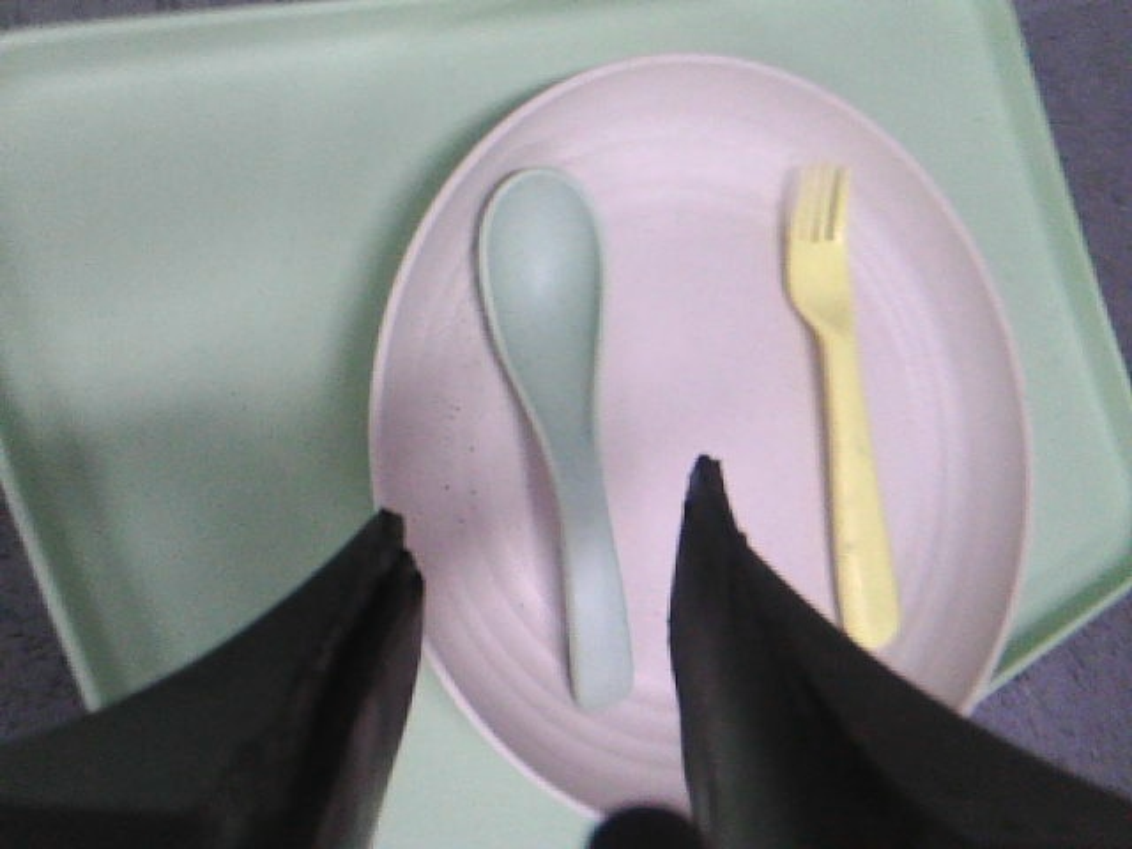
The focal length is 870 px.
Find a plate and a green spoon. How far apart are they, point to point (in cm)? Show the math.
Plate: at (685, 149), depth ≈ 28.4 cm
Green spoon: at (540, 248), depth ≈ 25.1 cm
Gap in the image plane ≈ 6.0 cm
Depth gap = 28.4 - 25.1 = 3.3 cm
Distance = sqrt(gap in the image plane^2 + depth gap^2) = sqrt(6.0^2 + 3.3^2) = 6.8 cm
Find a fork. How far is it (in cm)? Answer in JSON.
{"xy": [819, 283], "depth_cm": 29.4}
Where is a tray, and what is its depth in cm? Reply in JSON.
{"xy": [221, 177], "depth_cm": 22.1}
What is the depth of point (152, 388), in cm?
20.8
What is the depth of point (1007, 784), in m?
0.064
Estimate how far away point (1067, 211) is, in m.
0.359
